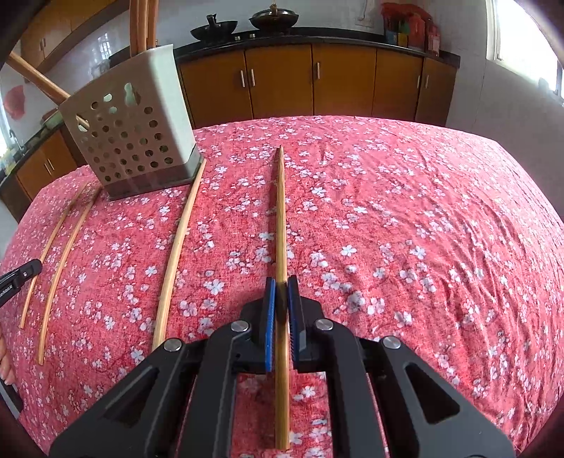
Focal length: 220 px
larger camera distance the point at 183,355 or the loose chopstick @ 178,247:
loose chopstick @ 178,247
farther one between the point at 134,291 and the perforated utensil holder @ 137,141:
perforated utensil holder @ 137,141
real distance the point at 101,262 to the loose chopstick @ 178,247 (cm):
9
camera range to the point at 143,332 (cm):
11
